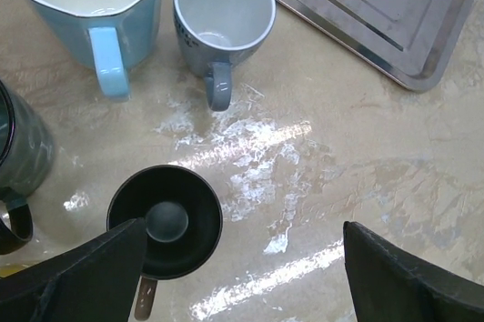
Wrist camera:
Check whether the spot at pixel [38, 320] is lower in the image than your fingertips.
yes
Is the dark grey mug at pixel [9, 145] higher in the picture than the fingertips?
yes
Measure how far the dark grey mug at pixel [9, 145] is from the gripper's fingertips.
14.1 cm
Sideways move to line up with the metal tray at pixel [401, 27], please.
right: 15.8 cm
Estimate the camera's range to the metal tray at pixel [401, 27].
37.7 cm
